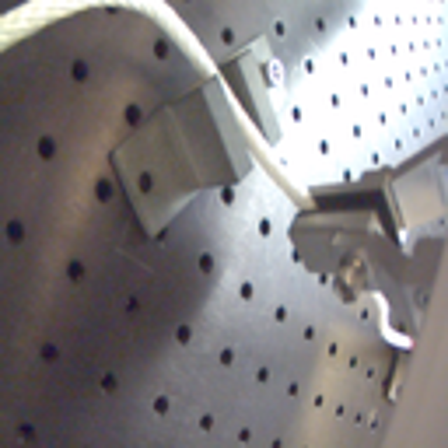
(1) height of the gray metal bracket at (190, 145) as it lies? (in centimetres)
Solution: About 2.7 cm.
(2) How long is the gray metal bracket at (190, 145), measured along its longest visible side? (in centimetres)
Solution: About 4.4 cm.
